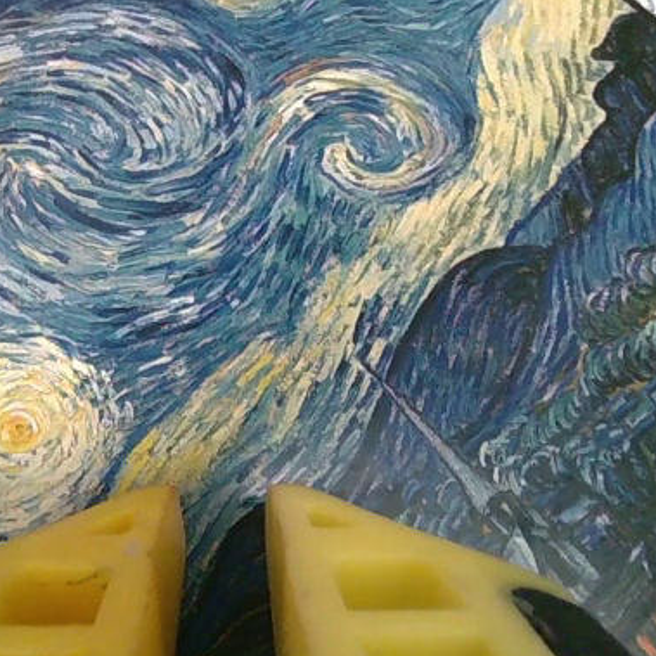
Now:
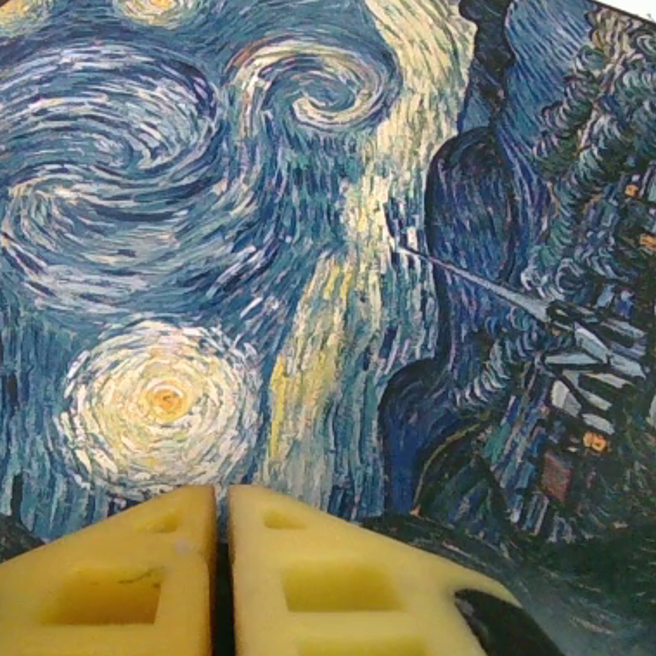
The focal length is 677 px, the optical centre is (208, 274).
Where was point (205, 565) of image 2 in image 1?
on the gripper
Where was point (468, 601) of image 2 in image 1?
on the gripper
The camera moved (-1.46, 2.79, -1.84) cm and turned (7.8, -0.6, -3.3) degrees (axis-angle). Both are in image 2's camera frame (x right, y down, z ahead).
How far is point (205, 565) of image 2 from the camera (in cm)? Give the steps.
Same point in image 1: it moves with the camera, so can't triangulate
Depth ~ 7.0 cm
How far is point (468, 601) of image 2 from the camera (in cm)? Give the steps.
Same point in image 1: it moves with the camera, so can't triangulate
Depth ~ 6.1 cm
